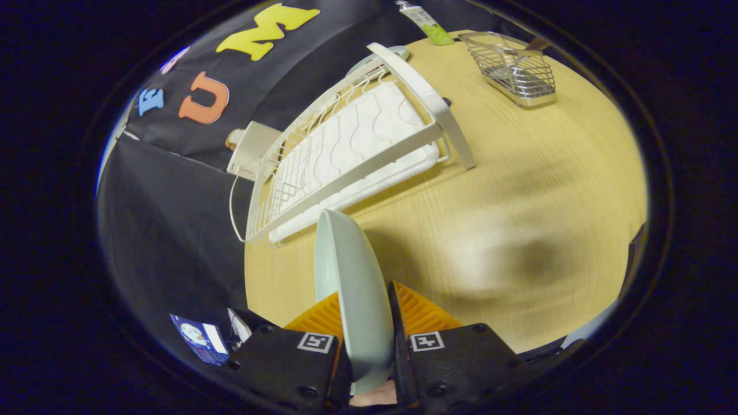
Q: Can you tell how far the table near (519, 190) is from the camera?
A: Estimated at 0.140 meters.
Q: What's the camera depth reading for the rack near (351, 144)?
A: The depth is 0.292 meters.
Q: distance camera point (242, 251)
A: Close to 0.719 meters.
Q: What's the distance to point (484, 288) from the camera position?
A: Point (484, 288) sits about 0.137 meters away.
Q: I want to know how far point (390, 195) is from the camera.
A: Looks like 0.232 meters.
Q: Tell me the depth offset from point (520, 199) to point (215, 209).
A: It's 0.527 meters farther away.
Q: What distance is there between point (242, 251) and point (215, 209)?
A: Around 0.282 meters.
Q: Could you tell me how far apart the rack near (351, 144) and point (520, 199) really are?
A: That's roughly 0.264 meters.
